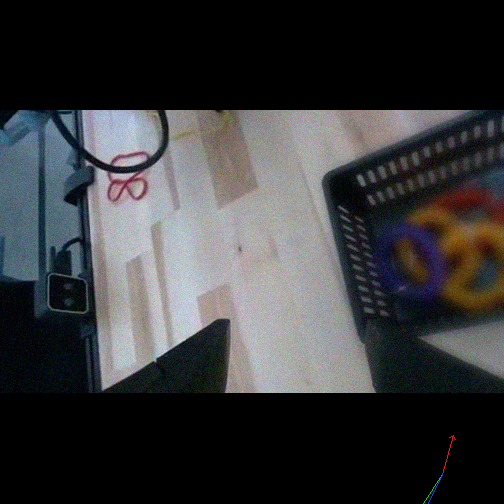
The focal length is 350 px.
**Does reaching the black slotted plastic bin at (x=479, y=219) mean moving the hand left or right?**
Right

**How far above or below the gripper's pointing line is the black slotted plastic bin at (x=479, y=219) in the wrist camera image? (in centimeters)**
Up: 1.0 centimeters

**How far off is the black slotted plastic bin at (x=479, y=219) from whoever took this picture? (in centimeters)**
About 22.0 centimeters

